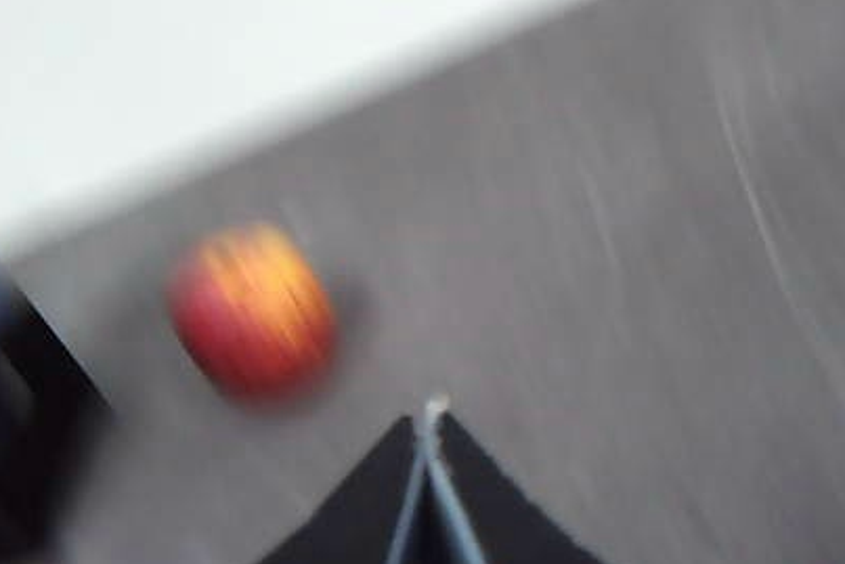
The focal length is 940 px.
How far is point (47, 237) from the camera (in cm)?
81.7
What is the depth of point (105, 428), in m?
0.52
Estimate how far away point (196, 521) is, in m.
0.43
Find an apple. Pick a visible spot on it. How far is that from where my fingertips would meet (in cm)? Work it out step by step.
Where the fingertips would meet: at (428, 437), depth ≈ 13.4 cm
Apple: at (250, 307), depth ≈ 43.6 cm
Ahead = object depth - fingertip depth = 43.6 - 13.4 = 30.2 cm
Right of the fingertips ≈ -8.3 cm
Down from the fingertips ≈ -0.2 cm
Distance = √(ahead² + right² + down²) = √(30.2² + (-8.3)² + (-0.2)²) = 31.3 cm
